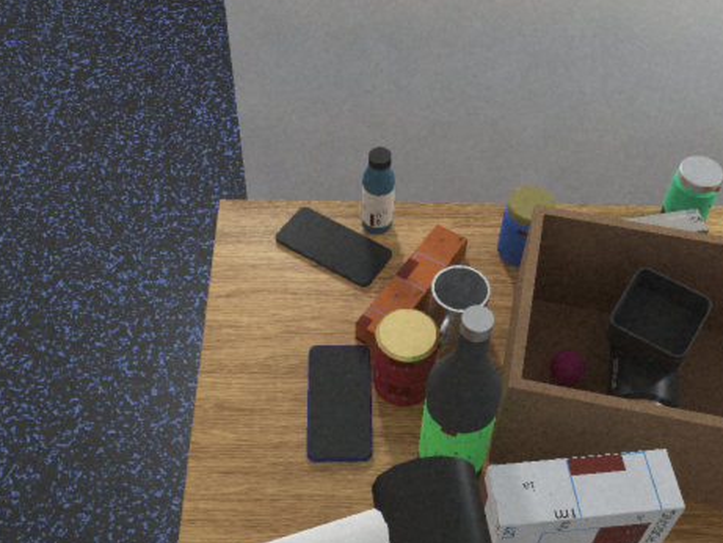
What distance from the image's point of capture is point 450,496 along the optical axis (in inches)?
19.90

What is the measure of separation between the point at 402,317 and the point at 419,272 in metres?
0.149

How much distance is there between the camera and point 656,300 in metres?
1.149

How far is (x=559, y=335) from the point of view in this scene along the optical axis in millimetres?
1239

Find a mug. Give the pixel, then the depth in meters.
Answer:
[457, 295], 1.259 meters

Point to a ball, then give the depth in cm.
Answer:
(568,368), 116.2 cm

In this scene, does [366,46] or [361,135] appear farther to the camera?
[361,135]

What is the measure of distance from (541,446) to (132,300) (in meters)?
1.541

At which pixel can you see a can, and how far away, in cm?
(405, 357), 108.7 cm

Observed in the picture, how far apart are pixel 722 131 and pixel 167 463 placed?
133.5cm

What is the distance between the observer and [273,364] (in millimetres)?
1207

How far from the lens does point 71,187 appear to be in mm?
2634

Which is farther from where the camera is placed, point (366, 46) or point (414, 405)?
point (366, 46)

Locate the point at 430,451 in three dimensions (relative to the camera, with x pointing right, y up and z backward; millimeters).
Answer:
(75, -195, -1042)

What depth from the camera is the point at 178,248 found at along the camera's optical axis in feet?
8.227

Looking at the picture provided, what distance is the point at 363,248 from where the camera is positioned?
131.5cm

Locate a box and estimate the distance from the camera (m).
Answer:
(579, 520), 0.870 m

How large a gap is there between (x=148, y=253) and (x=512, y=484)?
1.769 meters

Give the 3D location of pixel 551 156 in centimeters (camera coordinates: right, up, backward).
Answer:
(34.5, 21.0, -175.3)

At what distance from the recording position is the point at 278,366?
3.956 feet
